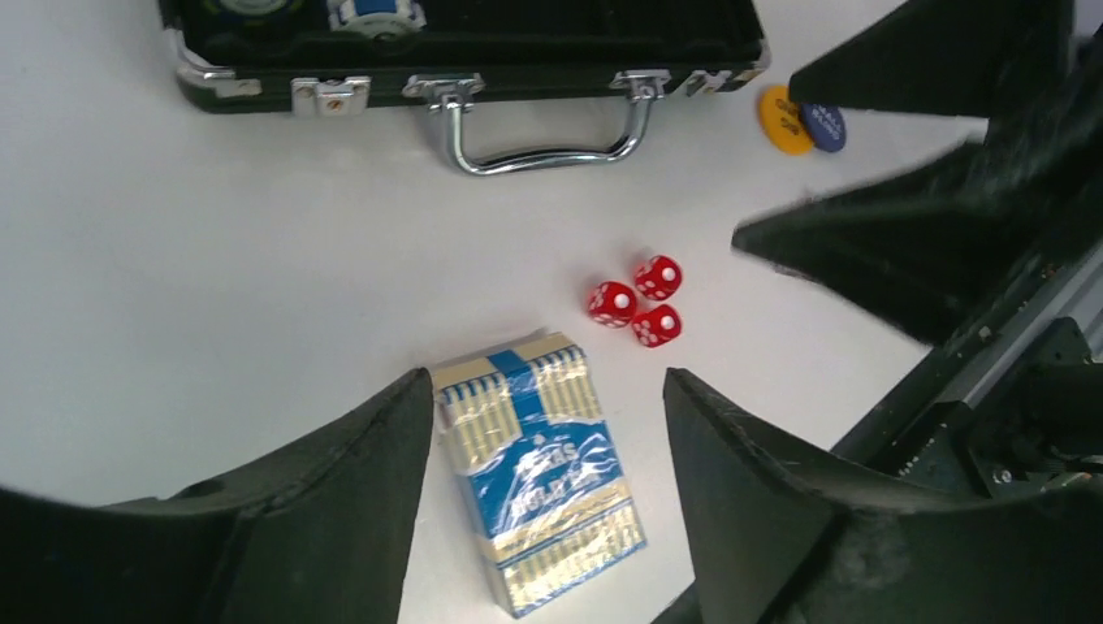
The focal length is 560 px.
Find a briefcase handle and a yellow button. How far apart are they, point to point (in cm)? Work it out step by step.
Briefcase handle: pixel (446, 91), depth: about 23.2 cm
Yellow button: pixel (787, 117), depth: about 36.6 cm
Offset across the image: about 20.2 cm
Depth offset = 36.6 - 23.2 = 13.4 cm
Distance = sqrt(offset across the image^2 + depth offset^2) = sqrt(20.2^2 + 13.4^2) = 24.2 cm
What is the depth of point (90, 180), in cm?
20.0
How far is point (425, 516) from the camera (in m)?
0.224
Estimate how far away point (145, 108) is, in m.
0.213
